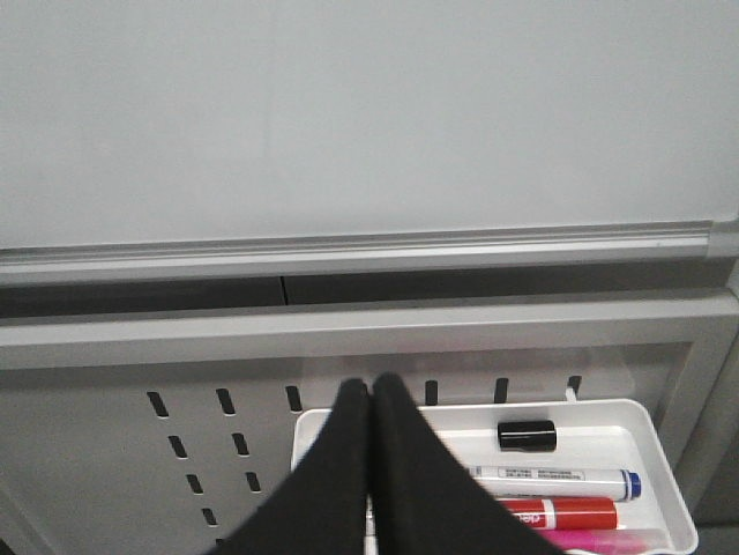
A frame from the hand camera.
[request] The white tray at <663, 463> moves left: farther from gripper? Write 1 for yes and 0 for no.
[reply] 0
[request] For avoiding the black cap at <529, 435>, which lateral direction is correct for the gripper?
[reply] left
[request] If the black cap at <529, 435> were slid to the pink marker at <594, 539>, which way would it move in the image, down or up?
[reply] down
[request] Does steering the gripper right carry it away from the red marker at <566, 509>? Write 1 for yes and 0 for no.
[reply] 0
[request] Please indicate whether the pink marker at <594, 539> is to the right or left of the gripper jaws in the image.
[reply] right
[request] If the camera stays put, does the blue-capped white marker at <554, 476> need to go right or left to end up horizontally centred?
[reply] left
